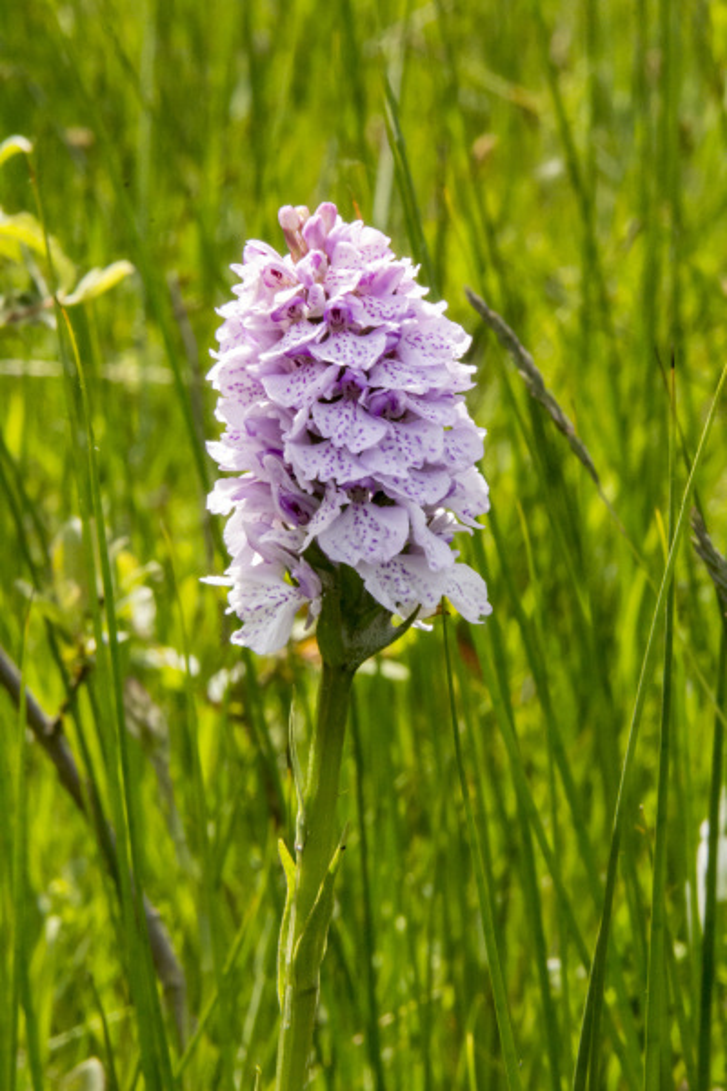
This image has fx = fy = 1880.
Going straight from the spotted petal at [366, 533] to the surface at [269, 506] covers 0.02 metres.
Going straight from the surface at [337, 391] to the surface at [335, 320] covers 0.01 metres.
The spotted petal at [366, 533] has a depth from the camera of 0.23 metres.
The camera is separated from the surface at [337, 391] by 0.24 metres.
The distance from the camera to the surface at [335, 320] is 0.24 metres.
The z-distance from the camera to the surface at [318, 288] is 0.24 metres.
